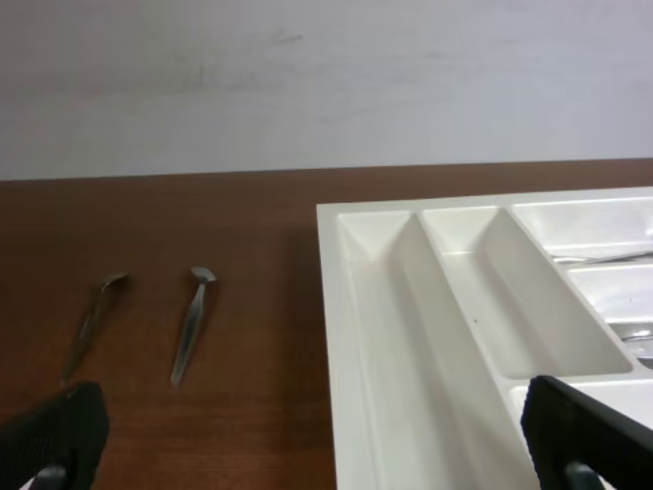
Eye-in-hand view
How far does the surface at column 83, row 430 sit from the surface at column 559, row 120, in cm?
It's about 65.6 cm.

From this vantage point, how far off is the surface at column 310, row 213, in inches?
Its depth is about 20.2 in.

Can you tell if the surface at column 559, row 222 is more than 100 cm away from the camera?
no

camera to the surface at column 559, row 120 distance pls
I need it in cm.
The depth is 59.4 cm.

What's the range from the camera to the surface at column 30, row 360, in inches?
Roughly 13.1 in.

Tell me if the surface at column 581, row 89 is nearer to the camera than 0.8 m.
yes

